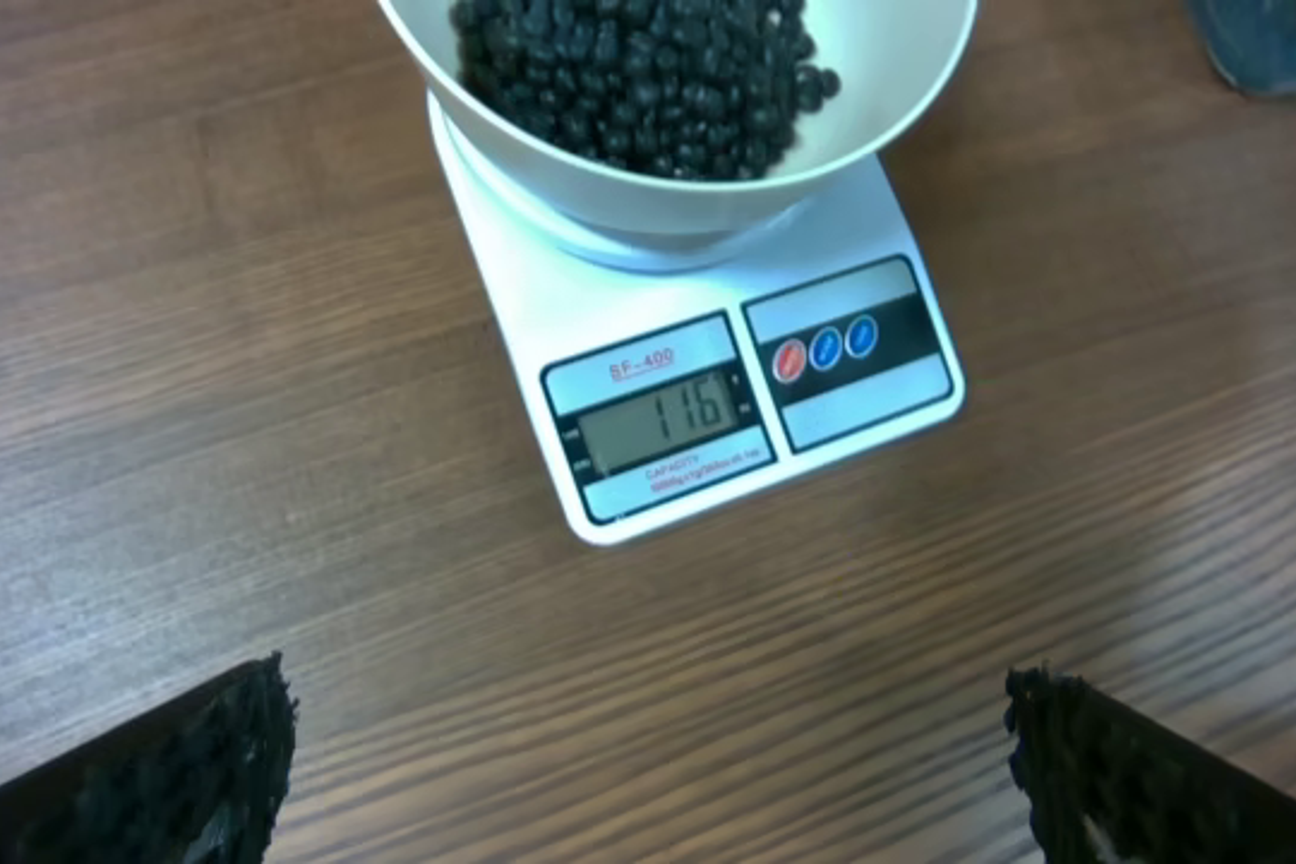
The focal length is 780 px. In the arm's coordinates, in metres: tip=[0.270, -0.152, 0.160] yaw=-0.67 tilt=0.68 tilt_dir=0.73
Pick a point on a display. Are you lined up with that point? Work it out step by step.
Display: at (678, 416)
Where the gripper would land if lowered straight down: (600, 642)
Gap right in the image ≈ 0.024 m
Gap up in the image ≈ 0.075 m
Image right, in the arm's axes = (cos(yaw), sin(yaw)) = (cos(-0.67), sin(-0.67)) = (0.784, -0.621)
Image up, in the arm's axes = (-sin(yaw), cos(yaw)) = (0.621, 0.784)
Move = gap right × image right + gap up × image up = 0.024 × (0.784, -0.621) + 0.075 × (0.621, 0.784) = (0.065, 0.044) m
Goal = tip + move = (0.270, -0.152) + (0.065, 0.044) = (0.335, -0.108) m
Distance to move = √(0.065² + 0.044²) = 0.078 m
Lined up (within 0.02 m)? 0.078 ≥ 0.02, so no
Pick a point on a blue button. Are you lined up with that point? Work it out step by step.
Blue button: at (865, 327)
Where the gripper would land if lowered straight down: (600, 642)
Gap right in the image ≈ 0.090 m
Gap up in the image ≈ 0.110 m
Image right, in the arm's axes = (cos(yaw), sin(yaw)) = (cos(-0.67), sin(-0.67)) = (0.784, -0.621)
Image up, in the arm's axes = (-sin(yaw), cos(yaw)) = (0.621, 0.784)
Move = gap right × image right + gap up × image up = 0.090 × (0.784, -0.621) + 0.110 × (0.621, 0.784) = (0.139, 0.030) m
Goal = tip + move = (0.270, -0.152) + (0.139, 0.030) = (0.409, -0.122) m
Distance to move = √(0.139² + 0.030²) = 0.142 m
Lined up (within 0.02 m)? 0.142 ≥ 0.02, so no
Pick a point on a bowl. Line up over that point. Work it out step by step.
Bowl: at (891, 39)
Where the gripper would land if lowered straight down: (600, 642)
Gap right in the image ≈ 0.083 m
Gap up in the image ≈ 0.187 m
Image right, in the arm's axes = (cos(yaw), sin(yaw)) = (cos(-0.67), sin(-0.67)) = (0.784, -0.621)
Image up, in the arm's axes = (-sin(yaw), cos(yaw)) = (0.621, 0.784)
Move = gap right × image right + gap up × image up = 0.083 × (0.784, -0.621) + 0.187 × (0.621, 0.784) = (0.181, 0.095) m
Goal = tip + move = (0.270, -0.152) + (0.181, 0.095) = (0.451, -0.057) m
Distance to move = √(0.181² + 0.095²) = 0.204 m
Lined up before the move (within 0.02 m)? 0.204 ≥ 0.02, so no
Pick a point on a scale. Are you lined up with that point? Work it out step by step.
Scale: at (726, 361)
Where the gripper would land if lowered straight down: (600, 642)
Gap right in the image ≈ 0.040 m
Gap up in the image ≈ 0.094 m
Image right, in the arm's axes = (cos(yaw), sin(yaw)) = (cos(-0.67), sin(-0.67)) = (0.784, -0.621)
Image up, in the arm's axes = (-sin(yaw), cos(yaw)) = (0.621, 0.784)
Move = gap right × image right + gap up × image up = 0.040 × (0.784, -0.621) + 0.094 × (0.621, 0.784) = (0.090, 0.049) m
Goal = tip + move = (0.270, -0.152) + (0.090, 0.049) = (0.360, -0.103) m
Distance to move = √(0.090² + 0.049²) = 0.102 m
Lined up (within 0.02 m)? 0.102 ≥ 0.02, so no
